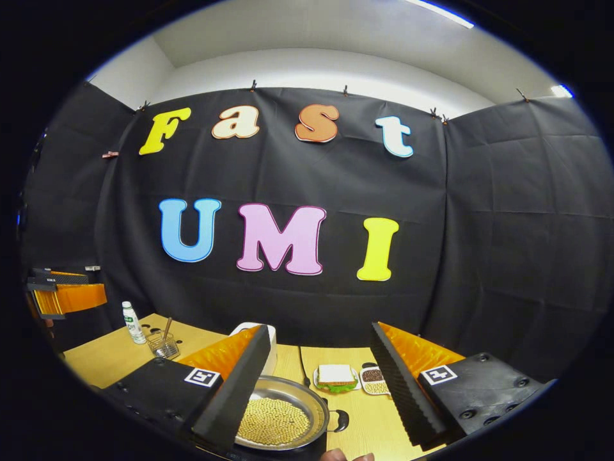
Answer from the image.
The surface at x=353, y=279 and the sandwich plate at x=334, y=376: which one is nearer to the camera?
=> sandwich plate at x=334, y=376
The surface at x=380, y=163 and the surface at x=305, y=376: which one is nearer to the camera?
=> surface at x=305, y=376
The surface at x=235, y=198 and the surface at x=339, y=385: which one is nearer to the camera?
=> surface at x=339, y=385
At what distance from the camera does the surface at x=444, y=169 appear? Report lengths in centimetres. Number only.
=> 97.9
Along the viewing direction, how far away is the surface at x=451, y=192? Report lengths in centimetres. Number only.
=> 95.5
